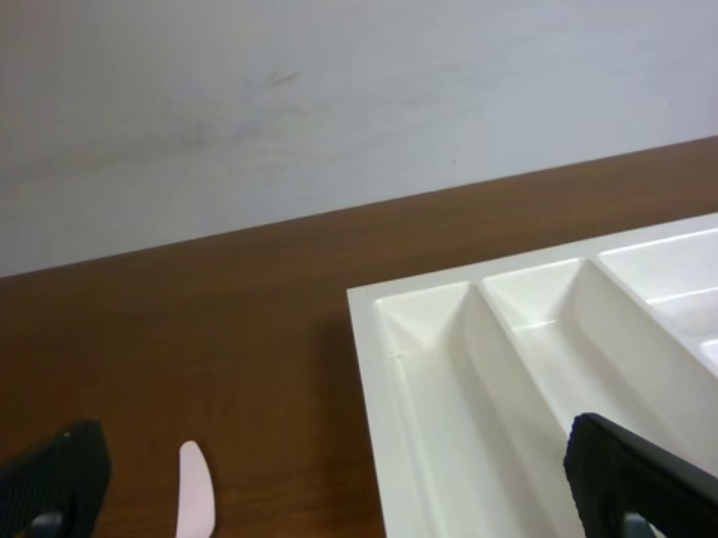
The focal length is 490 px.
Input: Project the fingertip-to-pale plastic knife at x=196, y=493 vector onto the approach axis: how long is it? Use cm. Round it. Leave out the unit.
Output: 13
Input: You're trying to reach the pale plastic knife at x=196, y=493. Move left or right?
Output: left
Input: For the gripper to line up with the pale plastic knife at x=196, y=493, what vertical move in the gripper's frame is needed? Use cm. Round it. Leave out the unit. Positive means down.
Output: +18
